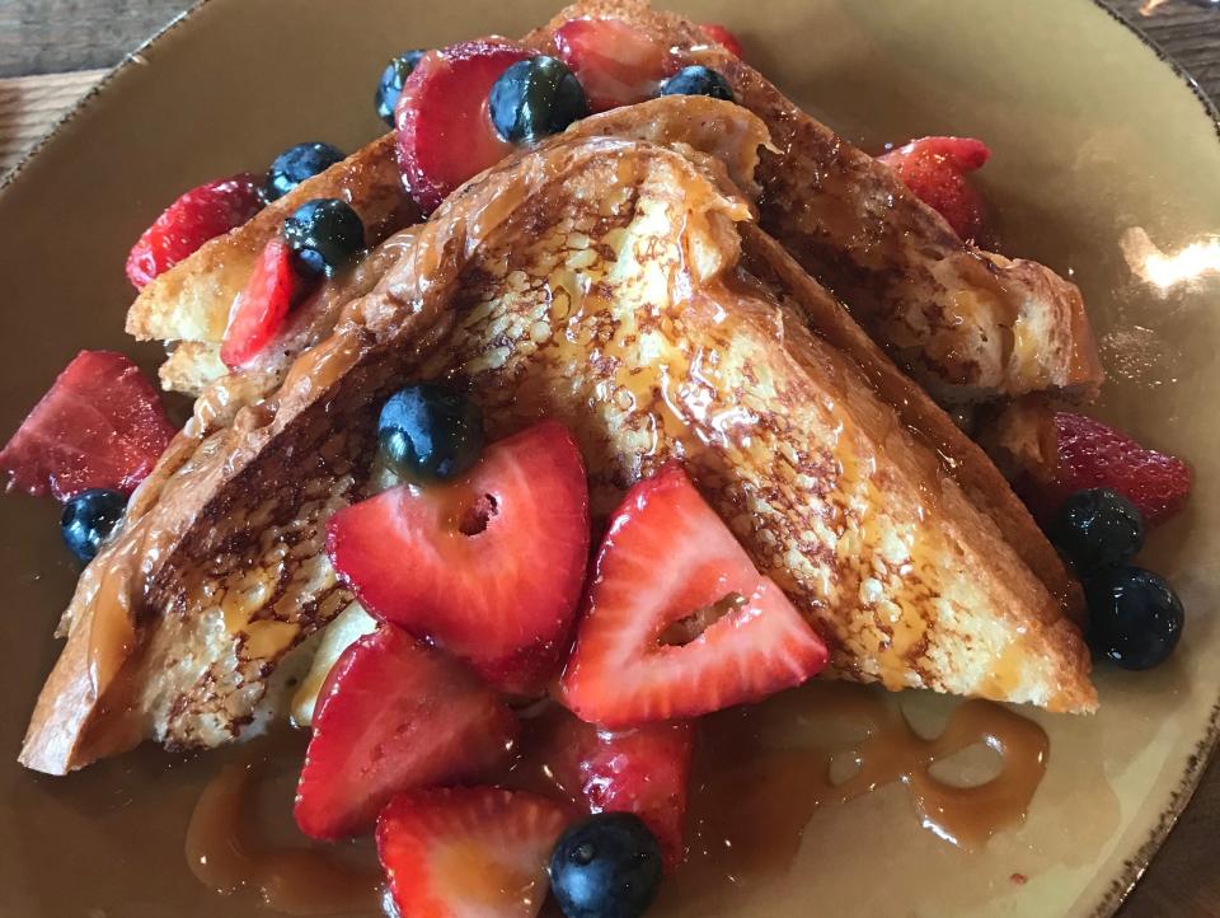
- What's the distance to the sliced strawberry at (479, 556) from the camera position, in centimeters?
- Around 21.4cm.
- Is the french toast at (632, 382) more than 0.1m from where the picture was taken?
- Yep
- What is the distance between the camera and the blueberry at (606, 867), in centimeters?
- It's 20.1cm away.
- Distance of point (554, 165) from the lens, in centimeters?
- The depth is 21.4cm.
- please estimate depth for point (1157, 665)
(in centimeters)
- Its depth is about 21.1cm.
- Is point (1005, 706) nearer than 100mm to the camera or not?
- Nope
